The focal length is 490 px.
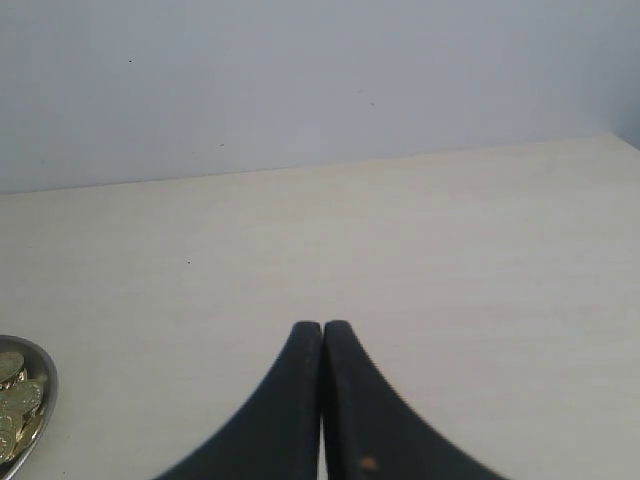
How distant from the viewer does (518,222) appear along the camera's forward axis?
1.655 ft

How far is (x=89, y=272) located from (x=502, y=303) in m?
0.398

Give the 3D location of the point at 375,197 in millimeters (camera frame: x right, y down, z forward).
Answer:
(68, -27, 584)

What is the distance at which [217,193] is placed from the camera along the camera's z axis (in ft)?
2.082

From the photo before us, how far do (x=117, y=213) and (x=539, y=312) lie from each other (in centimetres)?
48.5

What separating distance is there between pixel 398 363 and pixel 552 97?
0.434m

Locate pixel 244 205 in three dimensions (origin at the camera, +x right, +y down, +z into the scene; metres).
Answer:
(-0.090, -0.018, 0.601)

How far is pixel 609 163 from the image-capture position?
1.936 feet

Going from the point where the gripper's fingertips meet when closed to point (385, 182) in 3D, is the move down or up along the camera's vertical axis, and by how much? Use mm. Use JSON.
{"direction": "up", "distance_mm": 79}

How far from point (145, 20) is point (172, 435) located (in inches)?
17.85

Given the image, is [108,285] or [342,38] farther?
[342,38]

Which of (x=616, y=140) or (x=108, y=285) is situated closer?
(x=108, y=285)

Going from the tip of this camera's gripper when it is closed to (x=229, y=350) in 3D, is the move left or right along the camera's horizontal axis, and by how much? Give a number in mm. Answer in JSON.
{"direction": "left", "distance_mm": 70}

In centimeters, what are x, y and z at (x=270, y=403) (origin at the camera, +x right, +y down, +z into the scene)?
(-0.8, 2.9, 7.9)

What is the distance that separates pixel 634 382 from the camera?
0.326 m

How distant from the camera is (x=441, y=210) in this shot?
54.0 cm

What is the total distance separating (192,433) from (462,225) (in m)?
0.324

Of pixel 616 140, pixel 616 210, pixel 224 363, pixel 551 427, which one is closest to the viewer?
pixel 551 427

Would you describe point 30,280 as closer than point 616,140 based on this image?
Yes

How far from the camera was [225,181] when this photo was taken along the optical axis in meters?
0.664

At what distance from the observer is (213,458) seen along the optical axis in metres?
0.063

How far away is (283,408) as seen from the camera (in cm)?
7.8

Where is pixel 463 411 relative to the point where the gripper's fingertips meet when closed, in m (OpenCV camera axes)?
(0.095, 0.092, 0.202)

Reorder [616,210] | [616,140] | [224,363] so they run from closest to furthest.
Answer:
[224,363]
[616,210]
[616,140]

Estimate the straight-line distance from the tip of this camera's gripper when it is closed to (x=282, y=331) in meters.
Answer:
0.293

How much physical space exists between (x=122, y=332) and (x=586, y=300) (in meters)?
0.383

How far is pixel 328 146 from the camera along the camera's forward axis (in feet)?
2.164
